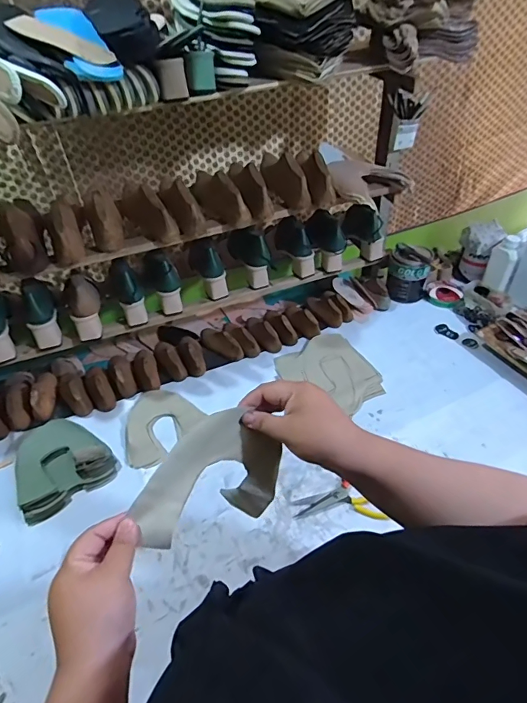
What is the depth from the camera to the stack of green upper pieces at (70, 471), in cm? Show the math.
Edges: (17, 505), (110, 449)
Real size across the view: about 21.0 cm
Apparent size = sqrt((110 - 17)^2 + (505 - 449)^2) = 109 px
Focal length: about 430 px
Depth = focal length * real size / apparent size = 430 * 21.0 / 109 = 82.8 cm
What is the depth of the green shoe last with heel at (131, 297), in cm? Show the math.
Edges: (115, 259), (141, 325)
Real size across the view: about 16.3 cm
Apparent size = sqrt((141 - 115)^2 + (325 - 259)^2) = 71 px
Depth = focal length * real size / apparent size = 430 * 16.3 / 71 = 98.7 cm
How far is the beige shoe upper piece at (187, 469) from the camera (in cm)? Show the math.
Edges: (256, 432), (149, 548)
Real size across the view: about 17.1 cm
Apparent size = sqrt((256 - 149)^2 + (548 - 432)^2) = 158 px
Depth = focal length * real size / apparent size = 430 * 17.1 / 158 = 46.5 cm
